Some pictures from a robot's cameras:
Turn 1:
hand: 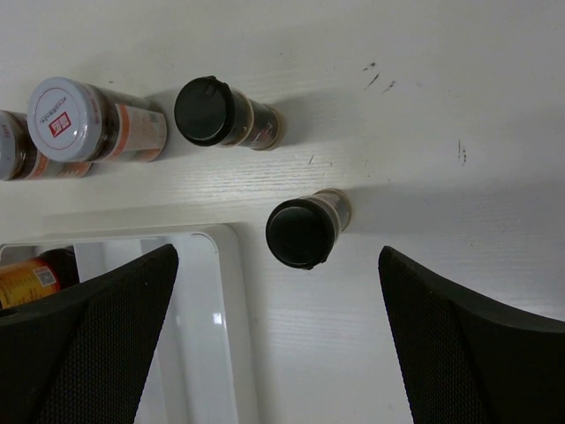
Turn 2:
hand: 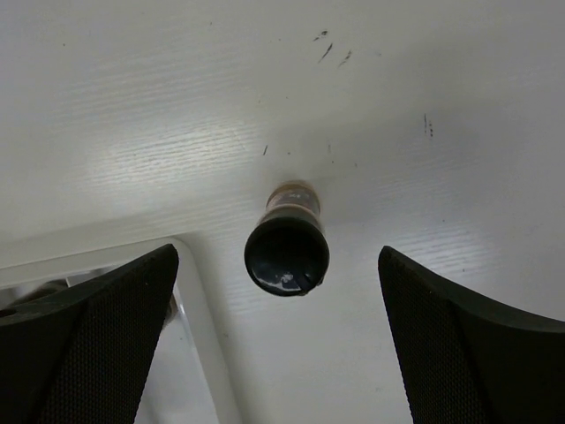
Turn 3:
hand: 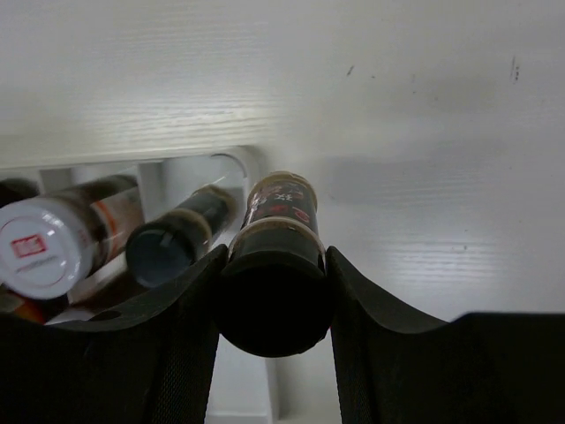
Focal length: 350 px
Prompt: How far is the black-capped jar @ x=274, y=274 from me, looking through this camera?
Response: I'd estimate 10.7 centimetres.

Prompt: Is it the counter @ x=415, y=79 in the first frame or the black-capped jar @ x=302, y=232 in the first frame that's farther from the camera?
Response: the counter

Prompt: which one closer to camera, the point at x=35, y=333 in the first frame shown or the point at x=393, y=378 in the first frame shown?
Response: That's the point at x=35, y=333 in the first frame shown.

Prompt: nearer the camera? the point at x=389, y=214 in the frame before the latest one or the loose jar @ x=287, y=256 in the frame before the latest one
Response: Pretty sure it's the loose jar @ x=287, y=256 in the frame before the latest one.

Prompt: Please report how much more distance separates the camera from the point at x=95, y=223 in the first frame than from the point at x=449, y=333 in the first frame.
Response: Around 29.0 centimetres deeper.

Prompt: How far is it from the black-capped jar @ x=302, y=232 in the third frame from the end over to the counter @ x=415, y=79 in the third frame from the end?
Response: About 15.9 centimetres apart.

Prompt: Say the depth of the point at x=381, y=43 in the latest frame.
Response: 25.0 centimetres, roughly.

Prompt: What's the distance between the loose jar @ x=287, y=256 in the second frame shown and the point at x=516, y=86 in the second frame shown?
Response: approx 20.3 centimetres

